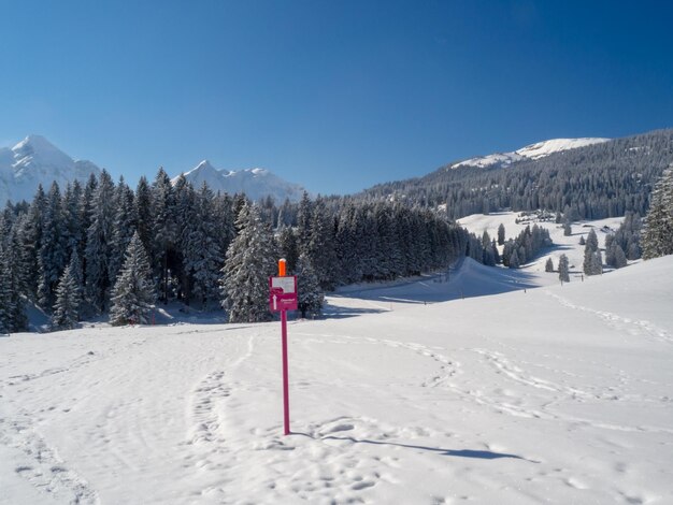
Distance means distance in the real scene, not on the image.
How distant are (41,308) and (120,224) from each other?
13738mm

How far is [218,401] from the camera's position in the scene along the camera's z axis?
845cm

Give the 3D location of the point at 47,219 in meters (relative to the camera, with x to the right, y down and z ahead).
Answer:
(-34.84, -3.96, 45.03)

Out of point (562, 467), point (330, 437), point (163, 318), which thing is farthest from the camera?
point (163, 318)

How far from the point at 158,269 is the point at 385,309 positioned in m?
29.4

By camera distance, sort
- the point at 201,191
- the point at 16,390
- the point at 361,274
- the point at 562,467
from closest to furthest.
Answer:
the point at 562,467 < the point at 16,390 < the point at 201,191 < the point at 361,274

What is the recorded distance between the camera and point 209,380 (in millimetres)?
10461

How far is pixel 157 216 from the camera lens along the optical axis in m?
46.7

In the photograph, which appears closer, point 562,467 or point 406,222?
point 562,467

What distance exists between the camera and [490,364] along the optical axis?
39.3ft

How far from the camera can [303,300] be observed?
40219 millimetres

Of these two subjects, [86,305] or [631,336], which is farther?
[86,305]

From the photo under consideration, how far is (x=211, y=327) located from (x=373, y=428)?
23296 millimetres

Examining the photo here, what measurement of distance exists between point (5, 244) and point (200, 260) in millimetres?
20516

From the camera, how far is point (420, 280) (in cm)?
7462

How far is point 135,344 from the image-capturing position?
18688 millimetres

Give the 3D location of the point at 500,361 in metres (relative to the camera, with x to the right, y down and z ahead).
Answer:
(5.48, 3.65, 12.48)

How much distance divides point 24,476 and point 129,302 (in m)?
32.8

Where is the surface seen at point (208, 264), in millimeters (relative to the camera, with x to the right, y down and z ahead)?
(-15528, 1494, 45094)

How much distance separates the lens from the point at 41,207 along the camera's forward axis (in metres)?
46.7

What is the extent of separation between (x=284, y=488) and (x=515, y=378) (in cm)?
791

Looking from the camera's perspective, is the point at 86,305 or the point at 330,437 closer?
the point at 330,437

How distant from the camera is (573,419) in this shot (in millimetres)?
6672
